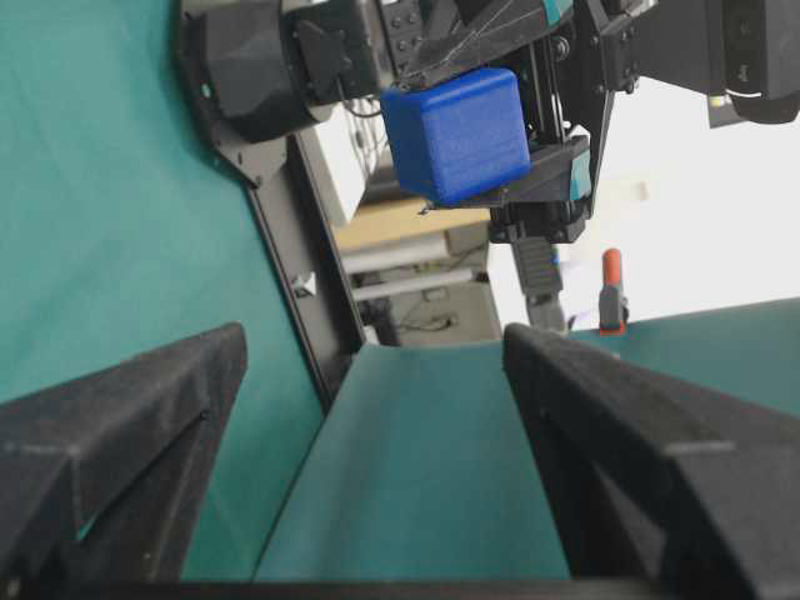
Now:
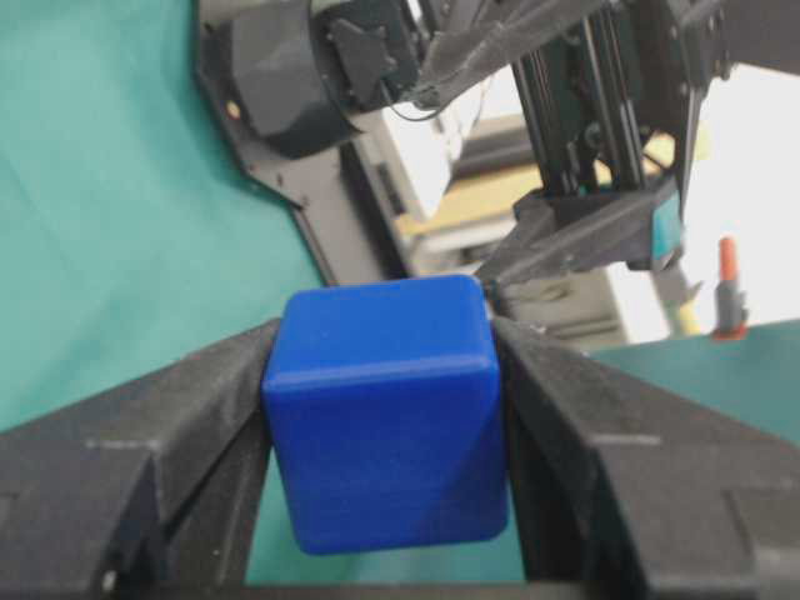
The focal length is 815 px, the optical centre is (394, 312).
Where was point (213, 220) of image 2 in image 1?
[183, 186]
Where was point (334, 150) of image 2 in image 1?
[284, 141]
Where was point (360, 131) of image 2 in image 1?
[316, 121]
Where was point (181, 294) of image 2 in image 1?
[157, 245]
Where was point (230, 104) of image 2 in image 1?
[204, 85]
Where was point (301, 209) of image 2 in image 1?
[255, 188]
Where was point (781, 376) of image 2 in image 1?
[658, 360]
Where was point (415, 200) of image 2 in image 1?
[336, 205]
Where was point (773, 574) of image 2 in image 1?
on the gripper
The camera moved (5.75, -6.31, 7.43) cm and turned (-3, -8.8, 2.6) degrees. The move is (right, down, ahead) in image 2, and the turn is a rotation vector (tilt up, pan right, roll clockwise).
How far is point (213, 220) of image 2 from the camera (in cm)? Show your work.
Match in image 1: (183, 186)
Lens distortion: small
Without the rotation = (183, 186) rotated by (3, 8.8, -2.6) degrees = (305, 153)
Parallax in x = 305 - 213 = 92 px
Pixels from centre = 305 - 394 = -89 px
Depth = (focal length * move right - pixels from centre * move ahead) / parallax = (815 * 5.75 - (-89) * 7.43) / 92 = (4686.25 - (-661.27)) / 92 = 5347.52 / 92 = 58.1 cm
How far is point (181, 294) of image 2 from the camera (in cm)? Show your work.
Match in image 1: (157, 245)
Lens distortion: small
Without the rotation = (157, 245) rotated by (3, 8.8, -2.6) degrees = (283, 212)
Parallax in x = 283 - 181 = 102 px
Pixels from centre = 283 - 394 = -111 px
Depth = (focal length * move right - pixels from centre * move ahead) / parallax = (815 * 5.75 - (-111) * 7.43) / 102 = (4686.25 - (-824.73)) / 102 = 5510.98 / 102 = 54.0 cm
